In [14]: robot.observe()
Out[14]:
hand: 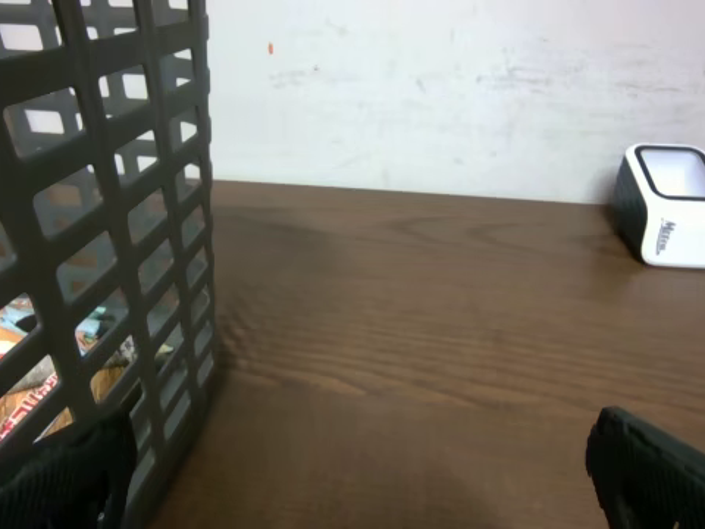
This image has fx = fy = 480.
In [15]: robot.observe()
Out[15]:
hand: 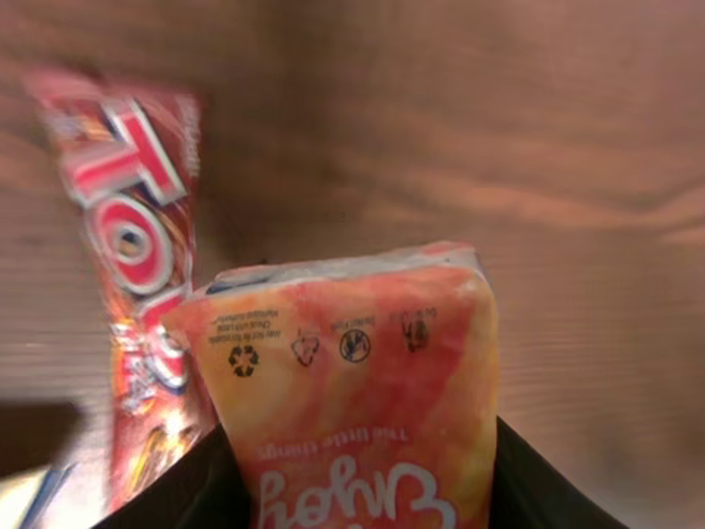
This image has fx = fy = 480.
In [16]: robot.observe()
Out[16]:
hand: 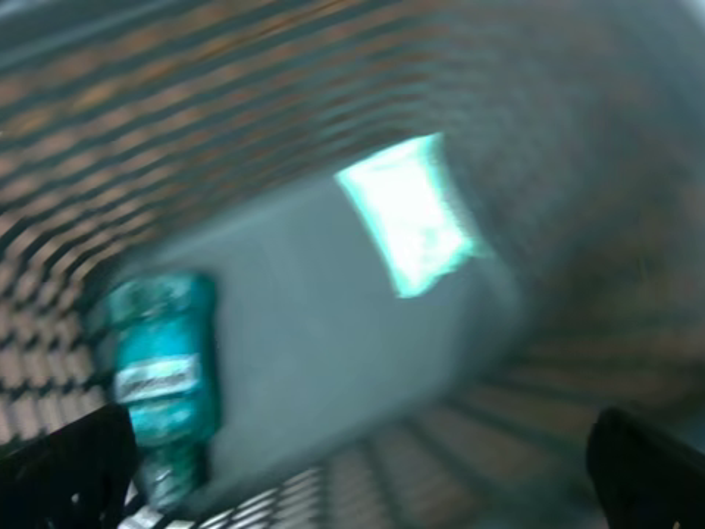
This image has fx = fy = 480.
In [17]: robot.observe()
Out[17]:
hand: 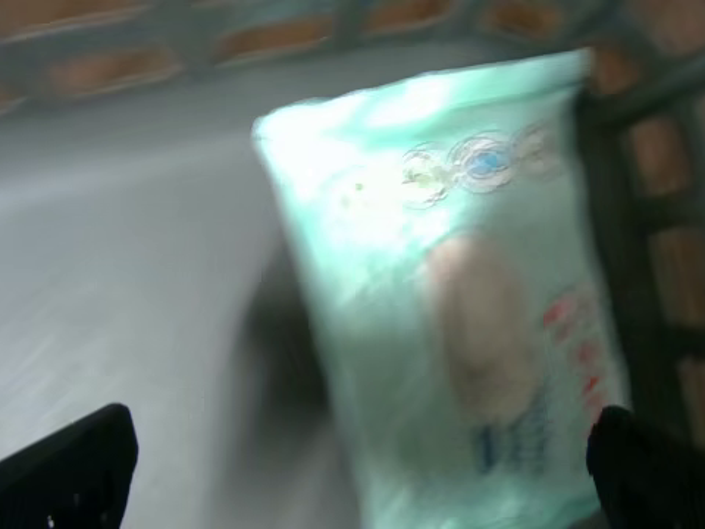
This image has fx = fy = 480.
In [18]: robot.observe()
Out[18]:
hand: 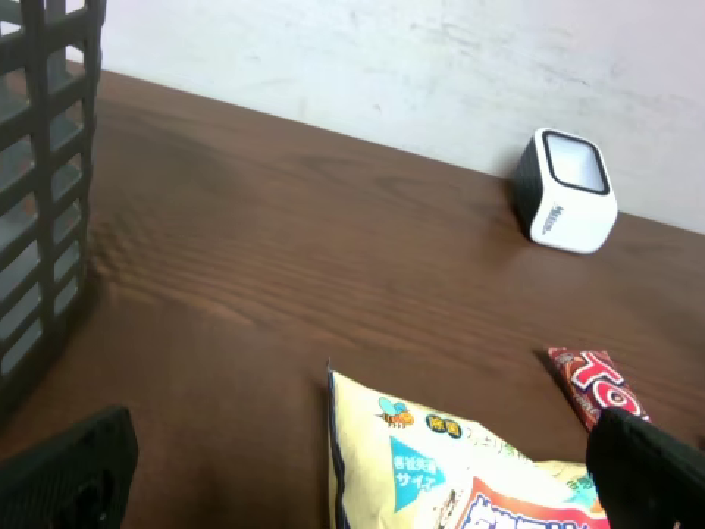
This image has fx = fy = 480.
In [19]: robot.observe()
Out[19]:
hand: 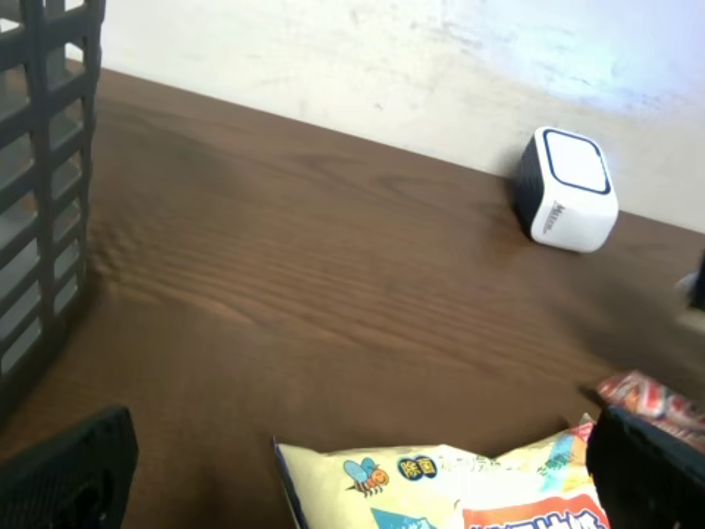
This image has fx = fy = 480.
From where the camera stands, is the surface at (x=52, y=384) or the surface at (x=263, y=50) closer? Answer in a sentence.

The surface at (x=52, y=384) is the nearer one.

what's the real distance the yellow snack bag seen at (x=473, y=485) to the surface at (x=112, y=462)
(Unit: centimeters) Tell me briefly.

About 17.0cm.

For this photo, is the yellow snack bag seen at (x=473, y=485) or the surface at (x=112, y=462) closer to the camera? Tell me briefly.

The surface at (x=112, y=462).

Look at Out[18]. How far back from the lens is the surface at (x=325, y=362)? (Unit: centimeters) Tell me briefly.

Looks like 30.3cm.

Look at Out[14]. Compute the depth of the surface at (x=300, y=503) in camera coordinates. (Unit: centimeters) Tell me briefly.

Close to 25.1cm.

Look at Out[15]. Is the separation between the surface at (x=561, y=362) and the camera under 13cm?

No.

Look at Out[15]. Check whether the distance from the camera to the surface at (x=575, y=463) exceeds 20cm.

Yes.

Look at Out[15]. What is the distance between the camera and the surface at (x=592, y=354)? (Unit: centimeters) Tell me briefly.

Depth: 24.1cm.

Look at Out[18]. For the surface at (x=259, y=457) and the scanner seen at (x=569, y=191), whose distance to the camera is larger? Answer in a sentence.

The scanner seen at (x=569, y=191) is deeper.

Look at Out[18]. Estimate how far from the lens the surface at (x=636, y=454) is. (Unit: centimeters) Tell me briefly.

Close to 7.8cm.

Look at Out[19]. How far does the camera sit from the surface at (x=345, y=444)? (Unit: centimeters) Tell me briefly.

26.1cm or so.

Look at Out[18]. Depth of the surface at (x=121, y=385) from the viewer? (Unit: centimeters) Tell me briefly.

About 25.2cm from the camera.

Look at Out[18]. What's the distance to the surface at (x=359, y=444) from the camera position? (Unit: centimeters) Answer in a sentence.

I'd say 20.3cm.

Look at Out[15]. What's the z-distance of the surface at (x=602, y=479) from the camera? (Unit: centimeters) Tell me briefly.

24.6cm or so.

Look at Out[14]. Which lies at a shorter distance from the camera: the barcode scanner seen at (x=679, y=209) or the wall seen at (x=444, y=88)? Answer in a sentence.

I'd say the barcode scanner.

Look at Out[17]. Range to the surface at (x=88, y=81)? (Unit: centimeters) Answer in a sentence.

It's 12.3cm away.

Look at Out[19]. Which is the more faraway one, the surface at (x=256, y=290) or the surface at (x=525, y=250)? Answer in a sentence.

The surface at (x=525, y=250) sits farther back.

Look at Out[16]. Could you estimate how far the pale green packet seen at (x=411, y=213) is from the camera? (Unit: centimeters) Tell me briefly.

Roughly 43.3cm.

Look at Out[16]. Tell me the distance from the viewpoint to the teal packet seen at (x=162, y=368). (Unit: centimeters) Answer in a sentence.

That's 36.4cm.

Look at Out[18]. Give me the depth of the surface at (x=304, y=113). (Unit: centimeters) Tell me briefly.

Somewhere near 56.7cm.

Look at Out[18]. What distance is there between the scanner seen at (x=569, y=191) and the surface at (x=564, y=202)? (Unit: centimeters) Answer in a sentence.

That's roughly 1.2cm.

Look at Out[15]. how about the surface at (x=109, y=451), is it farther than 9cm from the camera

Yes.

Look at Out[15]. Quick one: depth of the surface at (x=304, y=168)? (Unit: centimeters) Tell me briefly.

18.9cm, roughly.

